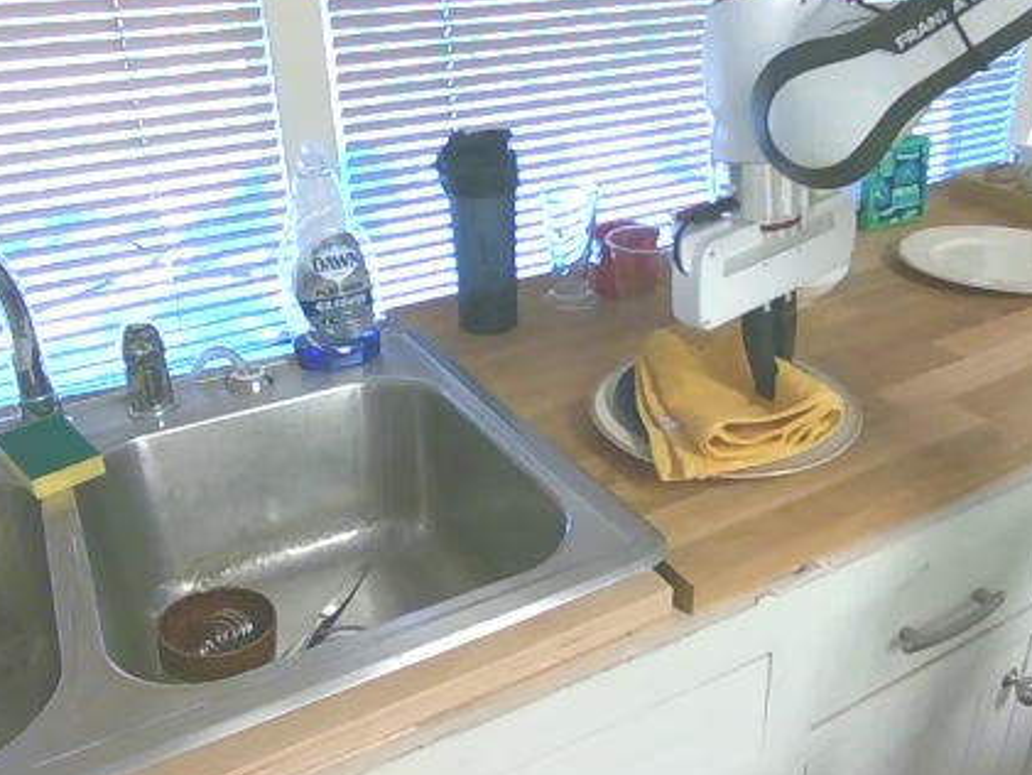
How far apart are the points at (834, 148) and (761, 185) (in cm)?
13.3
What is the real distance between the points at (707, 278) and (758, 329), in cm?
10.4
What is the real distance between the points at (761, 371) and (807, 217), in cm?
14.5
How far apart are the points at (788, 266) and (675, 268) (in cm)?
11.0
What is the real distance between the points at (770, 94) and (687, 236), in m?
0.148
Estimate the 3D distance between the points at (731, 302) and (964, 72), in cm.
26.2
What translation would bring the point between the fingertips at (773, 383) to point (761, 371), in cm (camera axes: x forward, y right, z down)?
-0.9, -1.3, -1.1
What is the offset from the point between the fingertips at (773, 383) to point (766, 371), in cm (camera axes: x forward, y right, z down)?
-1.5, -1.0, -1.1
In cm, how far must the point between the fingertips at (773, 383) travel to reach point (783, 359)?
2.9
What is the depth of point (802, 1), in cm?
71.5
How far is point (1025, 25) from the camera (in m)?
0.568
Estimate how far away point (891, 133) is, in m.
0.625
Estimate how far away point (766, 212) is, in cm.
77.6
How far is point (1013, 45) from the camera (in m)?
0.577
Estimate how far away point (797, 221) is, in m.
0.802
